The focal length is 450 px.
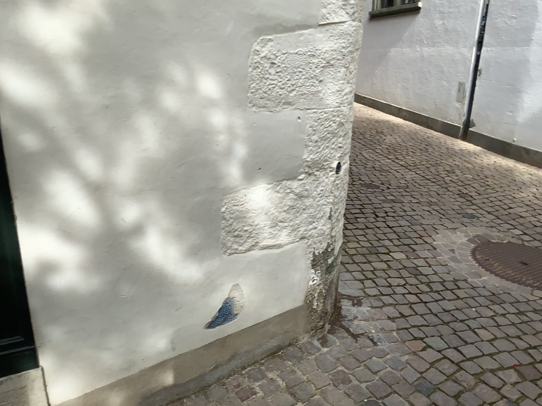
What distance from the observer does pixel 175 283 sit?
5.70ft

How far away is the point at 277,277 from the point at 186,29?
112cm

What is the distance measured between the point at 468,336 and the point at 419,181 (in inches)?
108

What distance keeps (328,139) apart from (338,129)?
8cm

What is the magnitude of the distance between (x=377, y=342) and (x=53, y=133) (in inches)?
69.7

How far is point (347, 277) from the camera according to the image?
288 cm

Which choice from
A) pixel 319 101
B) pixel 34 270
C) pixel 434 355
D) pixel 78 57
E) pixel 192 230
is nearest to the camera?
pixel 78 57

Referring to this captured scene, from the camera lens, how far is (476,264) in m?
3.16

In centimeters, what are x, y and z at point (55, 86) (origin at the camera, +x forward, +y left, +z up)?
(130, 61, 34)

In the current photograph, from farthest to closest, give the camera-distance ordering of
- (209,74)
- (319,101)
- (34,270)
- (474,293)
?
(474,293)
(319,101)
(209,74)
(34,270)

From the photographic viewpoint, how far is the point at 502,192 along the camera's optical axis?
15.3 ft

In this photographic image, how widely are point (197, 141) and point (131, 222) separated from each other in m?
0.37

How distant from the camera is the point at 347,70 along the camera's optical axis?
194cm

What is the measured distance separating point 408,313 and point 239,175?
1389 mm

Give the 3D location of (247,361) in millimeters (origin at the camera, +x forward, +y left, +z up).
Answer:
(2070, 87, -731)

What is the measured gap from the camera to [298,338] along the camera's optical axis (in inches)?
88.1

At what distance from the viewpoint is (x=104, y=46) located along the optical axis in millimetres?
1347

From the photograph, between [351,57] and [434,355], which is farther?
[434,355]

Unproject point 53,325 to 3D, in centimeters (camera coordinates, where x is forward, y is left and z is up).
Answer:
(150, 71, -41)

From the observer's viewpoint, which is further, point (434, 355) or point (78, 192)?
point (434, 355)

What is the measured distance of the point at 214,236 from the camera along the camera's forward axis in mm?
1784

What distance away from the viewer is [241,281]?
1931mm
